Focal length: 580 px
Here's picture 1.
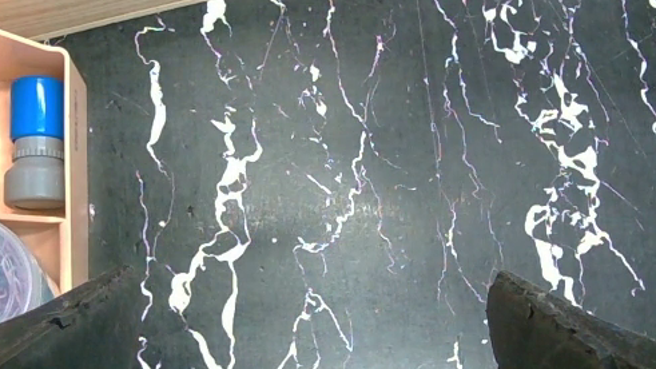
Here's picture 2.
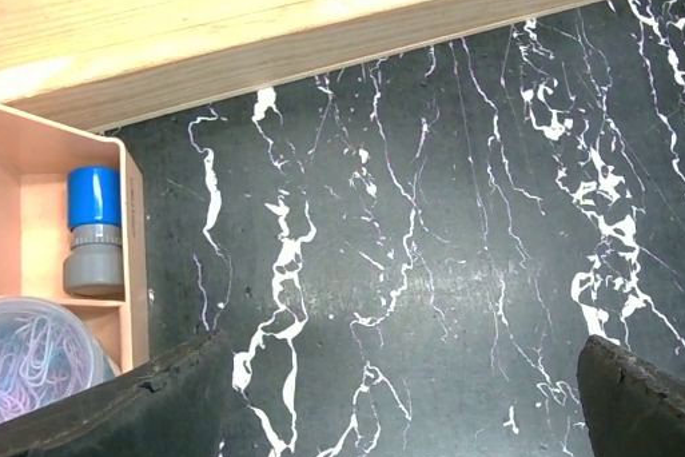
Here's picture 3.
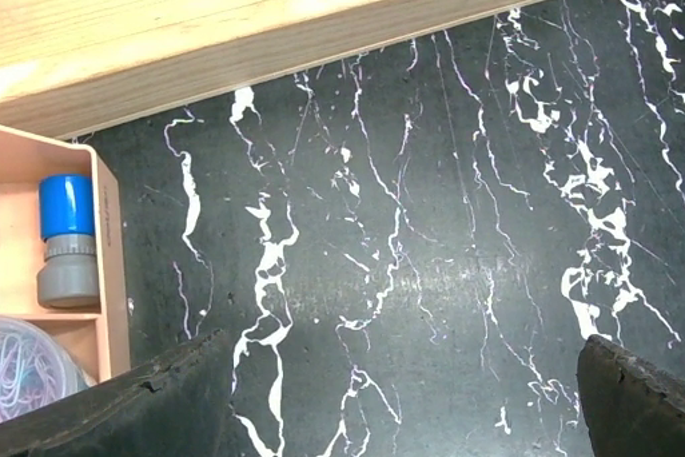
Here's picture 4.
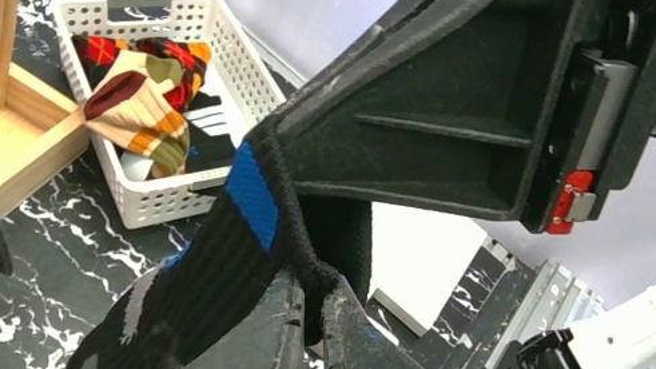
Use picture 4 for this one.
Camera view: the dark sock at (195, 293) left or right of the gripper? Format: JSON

{"value": "left"}

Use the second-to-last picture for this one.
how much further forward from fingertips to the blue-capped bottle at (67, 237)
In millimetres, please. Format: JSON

{"value_mm": 110}

